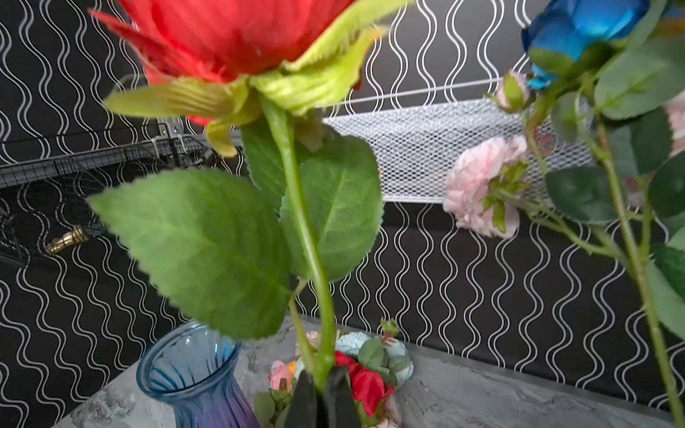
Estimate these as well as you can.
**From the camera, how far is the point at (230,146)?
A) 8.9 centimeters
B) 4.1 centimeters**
A)

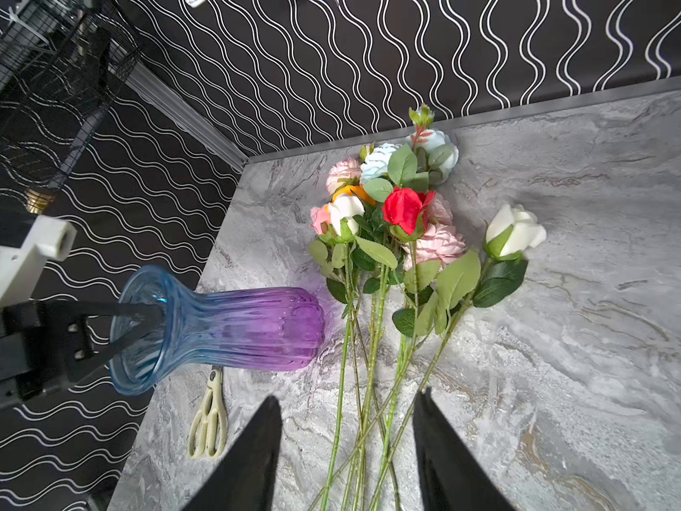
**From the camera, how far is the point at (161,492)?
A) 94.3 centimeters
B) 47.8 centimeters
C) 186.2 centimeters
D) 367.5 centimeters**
B)

